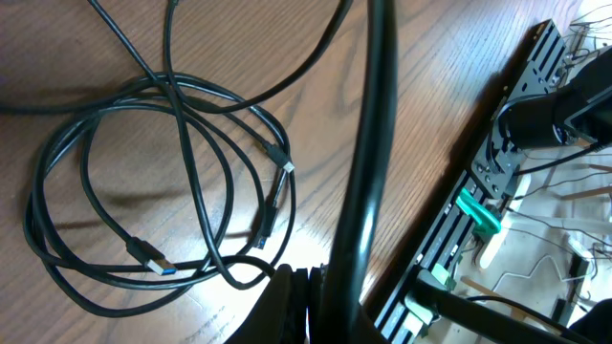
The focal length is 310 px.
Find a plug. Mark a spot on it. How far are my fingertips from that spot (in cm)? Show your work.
Where the fingertips would meet: at (305, 282), depth ≈ 9.5 cm
Plug: at (139, 247), depth ≈ 22.0 cm
Ahead = object depth - fingertip depth = 22.0 - 9.5 = 12.5 cm
Right of the fingertips ≈ -12.0 cm
Down from the fingertips ≈ 2.0 cm
Straight-line distance = √(ahead² + right² + down²) = √(12.5² + (-12.0)² + 2.0²) = 17.4 cm
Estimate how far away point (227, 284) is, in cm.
27.0
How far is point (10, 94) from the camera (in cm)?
20.9
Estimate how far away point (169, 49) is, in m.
0.25
